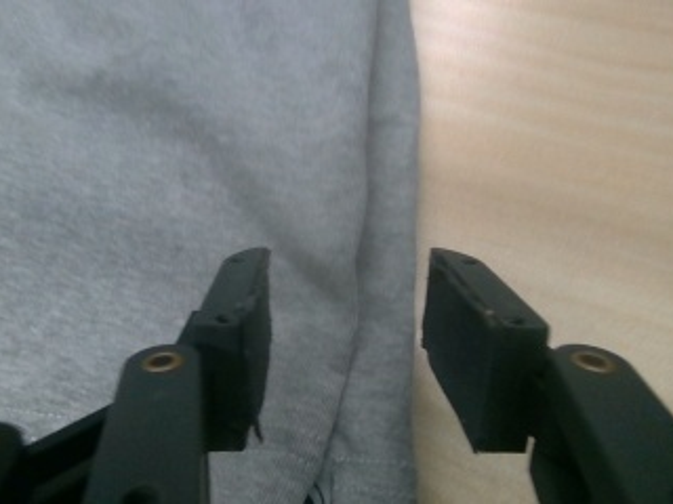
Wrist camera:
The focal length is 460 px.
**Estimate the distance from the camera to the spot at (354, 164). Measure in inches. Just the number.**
6.6

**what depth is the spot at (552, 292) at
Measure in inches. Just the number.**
5.8

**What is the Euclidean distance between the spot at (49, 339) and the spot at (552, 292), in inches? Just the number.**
6.6

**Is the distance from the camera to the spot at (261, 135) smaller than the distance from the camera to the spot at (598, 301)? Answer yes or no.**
no

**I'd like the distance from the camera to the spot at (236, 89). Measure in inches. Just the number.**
7.6

